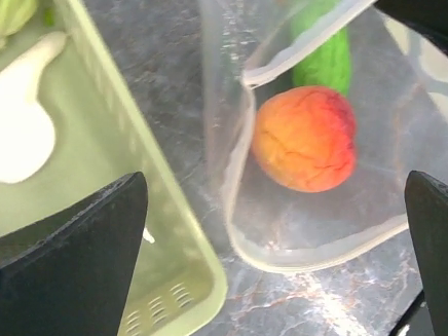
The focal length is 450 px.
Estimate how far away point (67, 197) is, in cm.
28.5
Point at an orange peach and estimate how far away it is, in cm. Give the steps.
Position in the image: (303, 127)
Edges: (303, 86), (303, 191)
Size in the image = 191 - 86 = 105 px
Actual size ≈ 5.9 cm
Distance from the camera = focal length · actual size / size in the image = 450 · 5.9 / 105 = 25.3 cm
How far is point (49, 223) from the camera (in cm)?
10.0
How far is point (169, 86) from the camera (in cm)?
32.3
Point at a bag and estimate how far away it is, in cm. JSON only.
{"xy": [401, 85], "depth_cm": 38.6}
